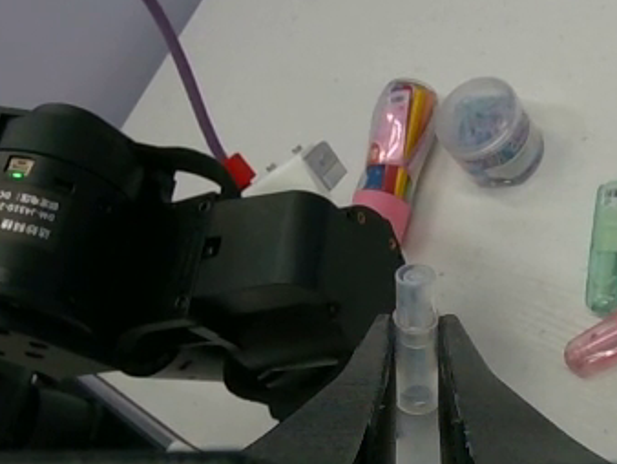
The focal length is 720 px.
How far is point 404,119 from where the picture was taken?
1.702ft

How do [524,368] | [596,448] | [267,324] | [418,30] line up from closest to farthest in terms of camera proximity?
[267,324], [596,448], [524,368], [418,30]

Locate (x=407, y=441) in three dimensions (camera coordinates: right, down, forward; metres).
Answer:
(0.062, 0.131, 0.447)

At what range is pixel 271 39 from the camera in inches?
29.35

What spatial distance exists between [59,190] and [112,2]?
677 millimetres

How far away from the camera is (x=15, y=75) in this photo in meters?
0.810

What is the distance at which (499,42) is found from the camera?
0.551 metres

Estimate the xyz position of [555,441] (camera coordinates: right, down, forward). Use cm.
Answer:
(2.9, 2.4, 8.0)

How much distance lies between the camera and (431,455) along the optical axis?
17.04 inches

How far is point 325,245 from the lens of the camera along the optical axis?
0.238m

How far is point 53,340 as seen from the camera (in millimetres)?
252

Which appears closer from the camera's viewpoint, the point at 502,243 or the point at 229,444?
the point at 502,243

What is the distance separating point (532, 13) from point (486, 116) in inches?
5.54

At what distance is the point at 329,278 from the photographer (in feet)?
0.774

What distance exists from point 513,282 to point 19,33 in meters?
0.606

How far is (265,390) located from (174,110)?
52.6cm

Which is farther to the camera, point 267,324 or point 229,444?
point 229,444

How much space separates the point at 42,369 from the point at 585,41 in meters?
0.414

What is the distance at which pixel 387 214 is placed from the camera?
0.498m

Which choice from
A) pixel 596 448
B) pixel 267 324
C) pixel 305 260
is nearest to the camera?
pixel 305 260

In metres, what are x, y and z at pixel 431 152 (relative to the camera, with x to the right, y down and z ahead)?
(0.094, -0.061, 0.544)

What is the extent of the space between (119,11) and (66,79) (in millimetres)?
100

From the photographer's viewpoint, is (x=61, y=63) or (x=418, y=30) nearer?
(x=418, y=30)
